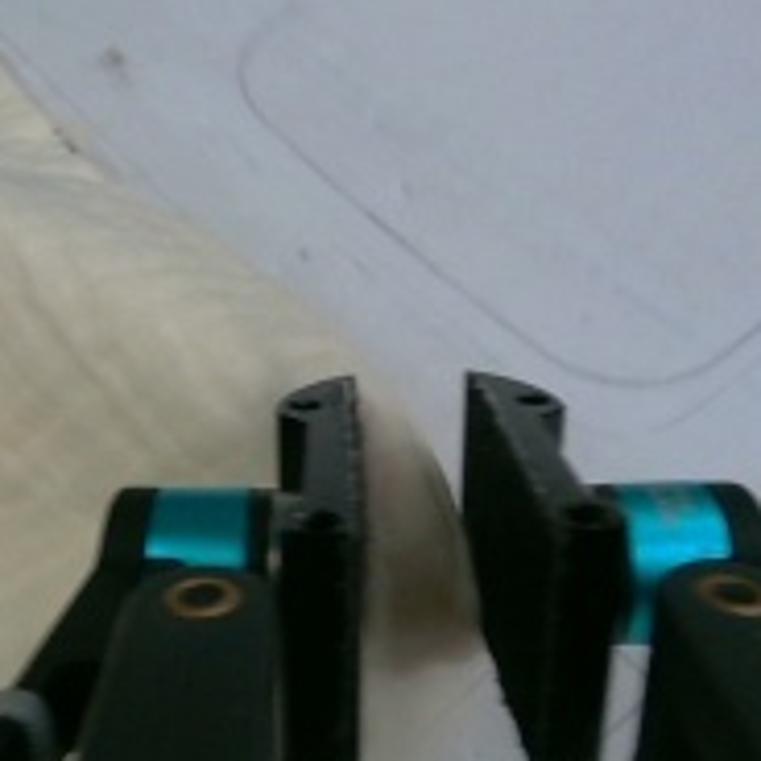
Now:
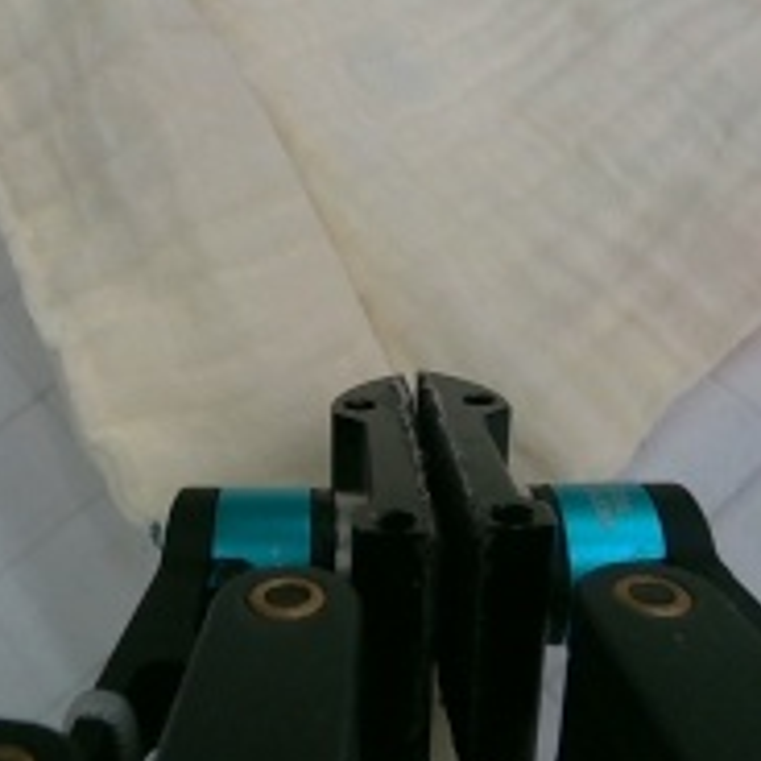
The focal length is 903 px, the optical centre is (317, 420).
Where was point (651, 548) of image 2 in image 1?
on the gripper
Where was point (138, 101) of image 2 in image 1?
hidden
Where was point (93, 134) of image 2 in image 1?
hidden
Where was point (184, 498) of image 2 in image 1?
on the gripper
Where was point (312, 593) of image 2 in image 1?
on the gripper
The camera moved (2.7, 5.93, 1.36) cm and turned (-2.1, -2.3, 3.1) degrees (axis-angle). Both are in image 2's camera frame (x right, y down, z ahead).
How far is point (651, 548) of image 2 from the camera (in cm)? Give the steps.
Match in image 1: it moves with the camera, so can't triangulate
Depth ≈ 7.7 cm
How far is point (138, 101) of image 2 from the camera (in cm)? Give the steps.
Match in image 1: hidden, so can't triangulate
Depth ≈ 12.4 cm
